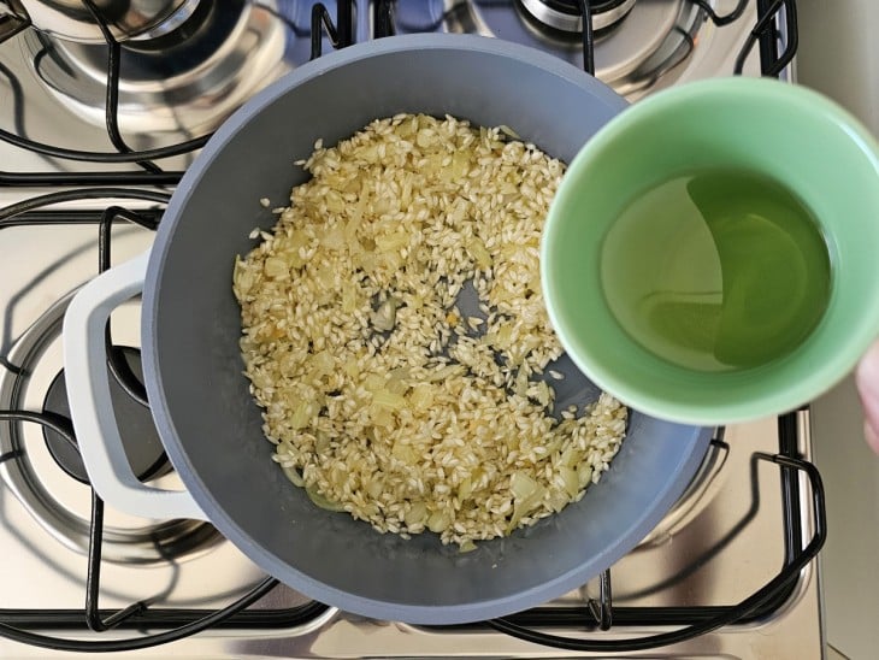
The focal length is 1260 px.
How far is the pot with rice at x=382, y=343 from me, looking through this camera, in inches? 22.5 inches or so.
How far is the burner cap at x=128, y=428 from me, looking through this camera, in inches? 21.6 inches or so.
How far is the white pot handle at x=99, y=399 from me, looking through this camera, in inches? 19.2 inches or so.
